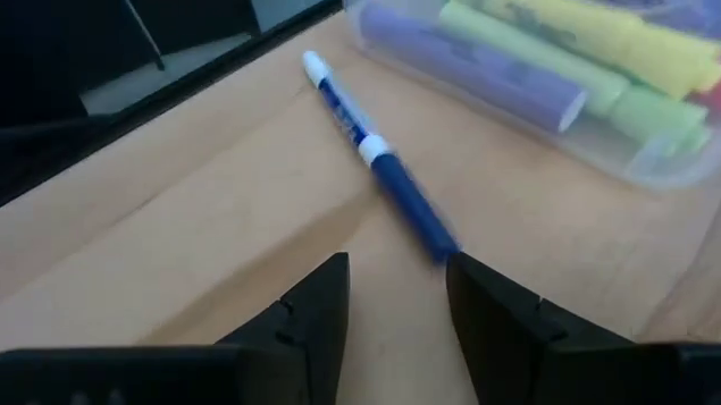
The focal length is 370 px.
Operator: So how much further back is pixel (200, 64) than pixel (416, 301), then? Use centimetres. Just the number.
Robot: 10.1
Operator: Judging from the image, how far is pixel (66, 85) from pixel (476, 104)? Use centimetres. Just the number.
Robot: 21.1
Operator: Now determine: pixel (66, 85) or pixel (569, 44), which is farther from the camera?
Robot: pixel (66, 85)
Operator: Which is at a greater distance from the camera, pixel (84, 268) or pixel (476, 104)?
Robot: pixel (476, 104)
